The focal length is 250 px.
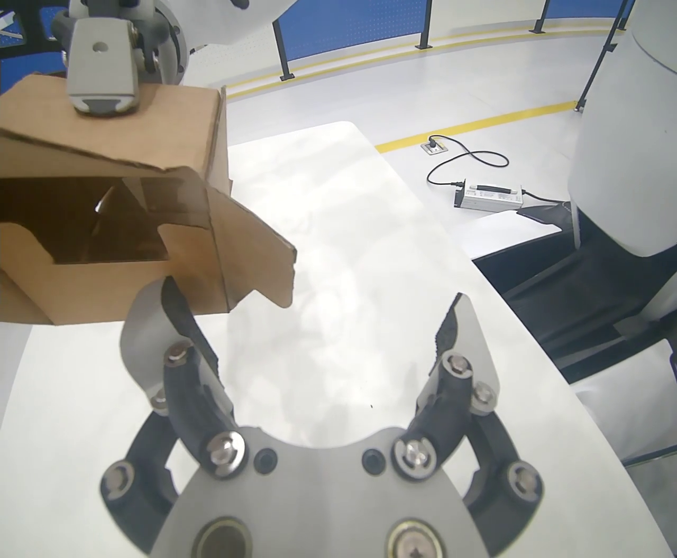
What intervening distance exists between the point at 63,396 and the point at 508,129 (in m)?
2.217

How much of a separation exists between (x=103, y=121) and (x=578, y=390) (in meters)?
0.658

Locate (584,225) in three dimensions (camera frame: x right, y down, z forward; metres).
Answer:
(0.531, -0.118, 0.480)

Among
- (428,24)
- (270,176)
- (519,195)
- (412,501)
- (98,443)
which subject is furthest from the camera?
(428,24)

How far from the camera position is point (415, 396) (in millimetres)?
229

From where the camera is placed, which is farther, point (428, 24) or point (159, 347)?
point (428, 24)

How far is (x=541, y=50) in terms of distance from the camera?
2.183 meters

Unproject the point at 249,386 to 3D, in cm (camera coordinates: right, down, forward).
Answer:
(-7.4, 10.4, 25.3)

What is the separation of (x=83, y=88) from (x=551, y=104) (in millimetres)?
2574

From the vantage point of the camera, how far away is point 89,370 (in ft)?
0.917

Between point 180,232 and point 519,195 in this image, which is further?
point 519,195

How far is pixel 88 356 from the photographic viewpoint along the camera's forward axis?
0.953ft

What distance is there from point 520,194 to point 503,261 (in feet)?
2.523

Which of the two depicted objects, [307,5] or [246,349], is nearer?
[246,349]

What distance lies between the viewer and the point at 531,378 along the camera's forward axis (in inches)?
8.83

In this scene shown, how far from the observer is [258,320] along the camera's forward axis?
0.971 feet

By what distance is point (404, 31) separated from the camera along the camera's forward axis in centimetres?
244.9

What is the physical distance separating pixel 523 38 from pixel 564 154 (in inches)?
90.62

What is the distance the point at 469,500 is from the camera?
6.3 cm

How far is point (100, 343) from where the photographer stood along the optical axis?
29.9cm

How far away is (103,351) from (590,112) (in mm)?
659

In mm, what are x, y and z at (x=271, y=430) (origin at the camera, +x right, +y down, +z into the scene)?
(-47, 134, 227)

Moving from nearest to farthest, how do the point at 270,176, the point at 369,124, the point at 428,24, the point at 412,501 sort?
the point at 412,501
the point at 270,176
the point at 369,124
the point at 428,24
